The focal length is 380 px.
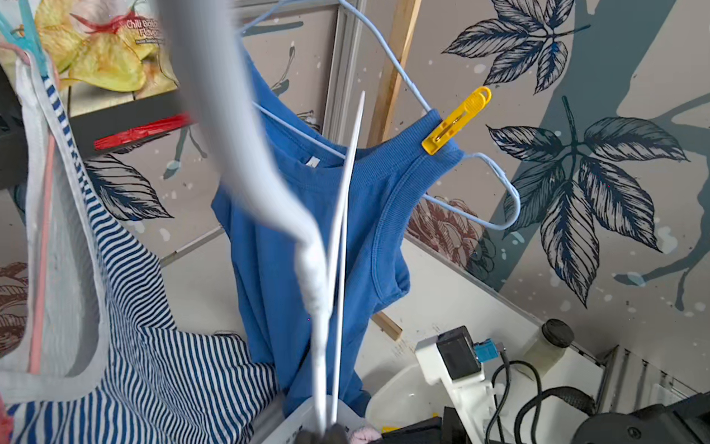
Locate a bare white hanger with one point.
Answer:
[231, 123]

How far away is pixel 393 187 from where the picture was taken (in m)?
0.332

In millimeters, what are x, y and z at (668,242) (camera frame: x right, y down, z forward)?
(493, 33, 663)

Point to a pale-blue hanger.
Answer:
(409, 83)

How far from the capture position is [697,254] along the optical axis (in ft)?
2.121

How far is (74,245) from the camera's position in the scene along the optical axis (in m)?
0.283

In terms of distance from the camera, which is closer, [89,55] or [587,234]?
[89,55]

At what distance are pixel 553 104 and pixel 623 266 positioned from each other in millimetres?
295

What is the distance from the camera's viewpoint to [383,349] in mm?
656

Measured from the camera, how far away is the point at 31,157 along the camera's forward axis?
25.8 centimetres

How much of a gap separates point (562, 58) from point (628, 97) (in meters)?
0.107

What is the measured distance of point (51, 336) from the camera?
202 millimetres

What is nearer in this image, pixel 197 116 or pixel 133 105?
pixel 197 116

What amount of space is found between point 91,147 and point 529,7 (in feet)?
2.146

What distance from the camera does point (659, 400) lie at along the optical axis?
0.704m

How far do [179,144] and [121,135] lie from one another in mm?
292

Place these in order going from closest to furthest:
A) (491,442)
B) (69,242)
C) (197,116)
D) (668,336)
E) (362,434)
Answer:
(197,116) → (69,242) → (491,442) → (362,434) → (668,336)

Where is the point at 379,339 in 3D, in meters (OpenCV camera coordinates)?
(0.038, 0.194, 0.666)

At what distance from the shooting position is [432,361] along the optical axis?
31.2 cm
